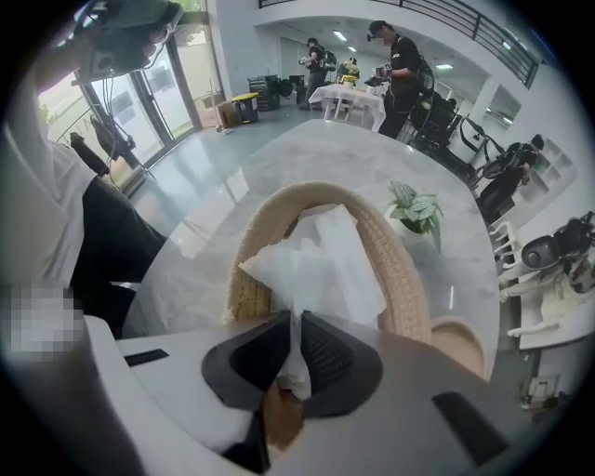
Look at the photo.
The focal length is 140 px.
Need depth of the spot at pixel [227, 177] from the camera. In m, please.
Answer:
It's 0.249 meters away.
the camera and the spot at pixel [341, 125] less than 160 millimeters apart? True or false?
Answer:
False.
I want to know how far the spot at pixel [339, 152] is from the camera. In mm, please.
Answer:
Looks like 287 millimeters.
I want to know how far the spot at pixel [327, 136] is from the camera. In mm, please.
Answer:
Roughly 327 millimeters from the viewpoint.
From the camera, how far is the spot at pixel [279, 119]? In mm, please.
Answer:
Roughly 2166 millimeters.
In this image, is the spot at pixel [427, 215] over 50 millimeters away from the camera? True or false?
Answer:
True.
